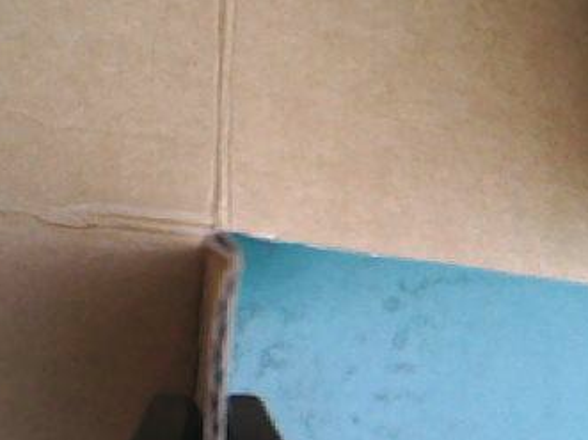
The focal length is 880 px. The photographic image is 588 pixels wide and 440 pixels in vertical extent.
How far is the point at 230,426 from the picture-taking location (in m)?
0.106

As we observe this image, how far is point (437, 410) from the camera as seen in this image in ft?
0.903

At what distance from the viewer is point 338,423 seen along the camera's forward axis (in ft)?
0.850

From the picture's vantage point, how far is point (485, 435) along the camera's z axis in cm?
28.3
